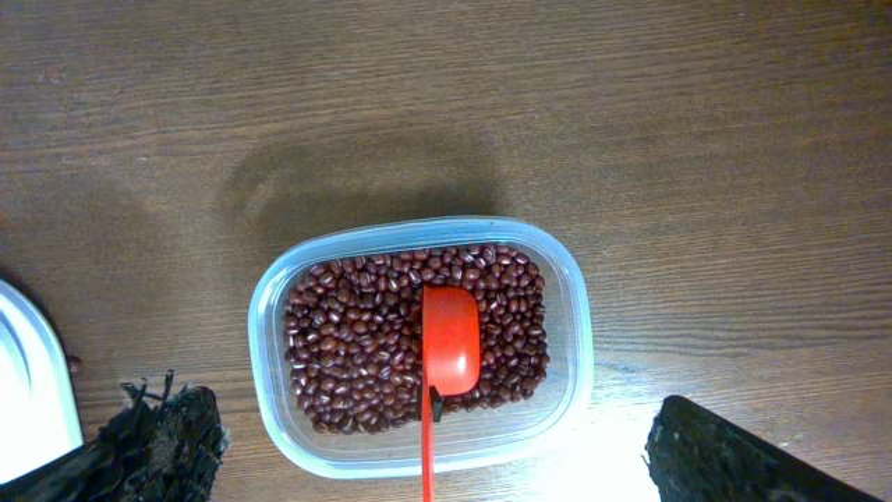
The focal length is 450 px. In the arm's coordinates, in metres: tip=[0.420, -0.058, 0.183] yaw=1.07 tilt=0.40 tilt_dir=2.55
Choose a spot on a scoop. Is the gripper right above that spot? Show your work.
Scoop: pixel (450, 328)
Spot straight below the gripper: (433, 314)
Error right in the image ≈ 0.008 m
Error up in the image ≈ -0.007 m
Image right, in the arm's axes = (cos(yaw), sin(yaw)) = (cos(1.07), sin(1.07)) = (0.480, 0.877)
Image up, in the arm's axes = (-sin(yaw), cos(yaw)) = (-0.877, 0.480)
Move = error right · image right + error up · image up = 0.008 · (0.480, 0.877) + (-0.007) · (-0.877, 0.480) = (0.010, 0.004) m
Target = tip + move = (0.420, -0.058) + (0.010, 0.004) = (0.430, -0.054) m
Distance to move = √(0.010² + 0.004²) = 0.011 m
Lined up (within 0.02 m)? 0.011 < 0.02, so yes
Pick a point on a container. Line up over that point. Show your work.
Container: pixel (484, 437)
Spot straight below the gripper: (433, 314)
Error right in the image ≈ 0.025 m
Error up in the image ≈ -0.063 m
Image right, in the arm's axes = (cos(yaw), sin(yaw)) = (cos(1.07), sin(1.07)) = (0.480, 0.877)
Image up, in the arm's axes = (-sin(yaw), cos(yaw)) = (-0.877, 0.480)
Move = error right · image right + error up · image up = 0.025 · (0.480, 0.877) + (-0.063) · (-0.877, 0.480) = (0.067, -0.008) m
Target = tip + move = (0.420, -0.058) + (0.067, -0.008) = (0.487, -0.066) m
Distance to move = √(0.067² + (-0.008)²) = 0.067 m
Already lined up (within 0.02 m)? 0.067 ≥ 0.02, so no
